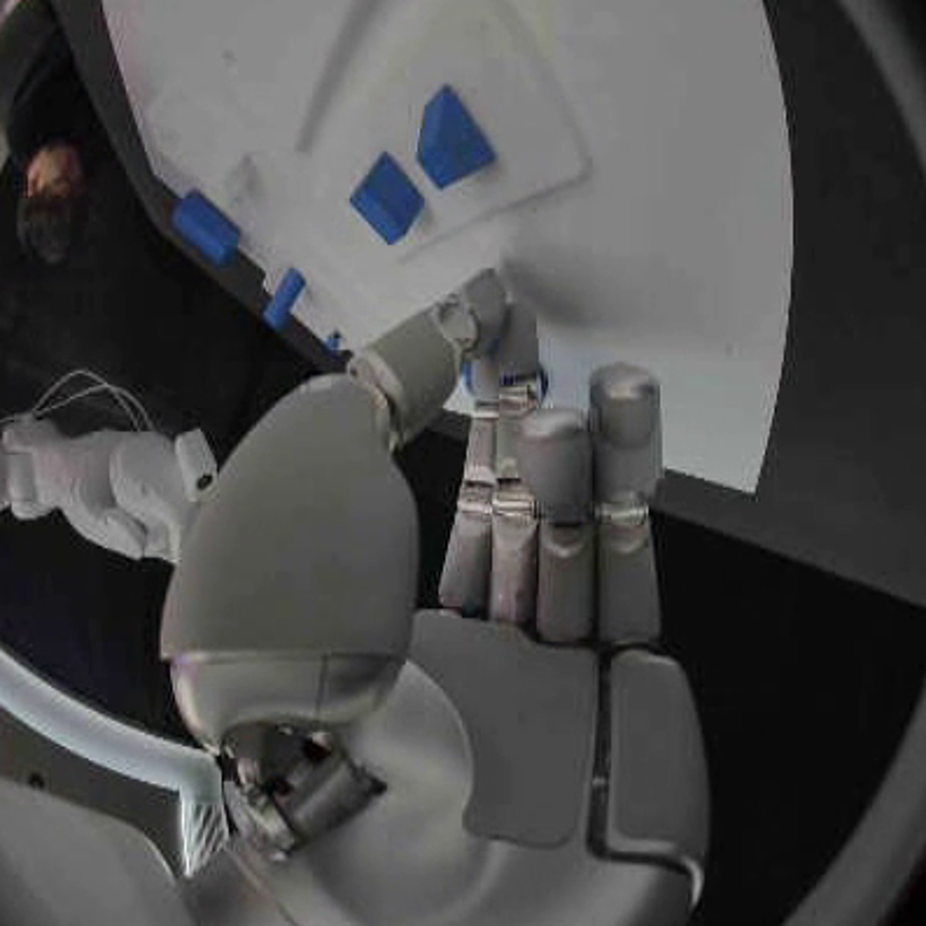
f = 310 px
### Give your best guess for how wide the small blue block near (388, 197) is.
2.0 centimeters.

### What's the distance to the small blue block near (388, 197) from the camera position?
9.5 centimeters.

